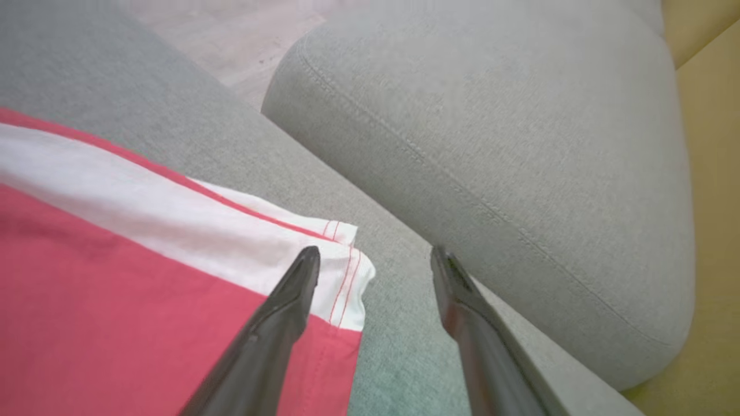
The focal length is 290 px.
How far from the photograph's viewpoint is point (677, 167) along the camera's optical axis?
1.339 feet

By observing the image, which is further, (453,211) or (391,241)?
(453,211)

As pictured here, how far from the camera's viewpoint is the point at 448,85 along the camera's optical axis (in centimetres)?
31.0

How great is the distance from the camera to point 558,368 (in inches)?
7.82

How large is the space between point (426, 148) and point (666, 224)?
305mm

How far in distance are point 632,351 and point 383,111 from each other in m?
0.349

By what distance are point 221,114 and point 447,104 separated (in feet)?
0.715

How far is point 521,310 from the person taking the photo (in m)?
0.290

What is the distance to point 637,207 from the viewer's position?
312 millimetres

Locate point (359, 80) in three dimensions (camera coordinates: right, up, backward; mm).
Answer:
(-12, 159, -298)

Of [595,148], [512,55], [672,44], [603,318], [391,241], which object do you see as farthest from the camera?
[672,44]

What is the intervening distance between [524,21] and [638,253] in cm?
40.4

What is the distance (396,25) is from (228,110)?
26.6 centimetres

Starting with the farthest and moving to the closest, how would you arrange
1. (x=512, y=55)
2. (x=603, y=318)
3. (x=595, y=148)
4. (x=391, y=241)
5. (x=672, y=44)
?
1. (x=672, y=44)
2. (x=512, y=55)
3. (x=595, y=148)
4. (x=603, y=318)
5. (x=391, y=241)

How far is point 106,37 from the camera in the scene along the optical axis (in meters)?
0.198

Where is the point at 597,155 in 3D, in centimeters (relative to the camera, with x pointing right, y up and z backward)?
(26.2, 8.8, -32.3)

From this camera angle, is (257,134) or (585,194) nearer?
(257,134)

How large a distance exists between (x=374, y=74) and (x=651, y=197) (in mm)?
358

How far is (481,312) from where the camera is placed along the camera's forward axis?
7.9cm

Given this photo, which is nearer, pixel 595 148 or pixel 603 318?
pixel 603 318

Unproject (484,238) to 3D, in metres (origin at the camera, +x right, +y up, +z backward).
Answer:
(0.115, -0.008, -0.286)

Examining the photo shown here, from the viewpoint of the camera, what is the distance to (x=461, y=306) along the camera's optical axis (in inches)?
3.25

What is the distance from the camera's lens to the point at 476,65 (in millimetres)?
337
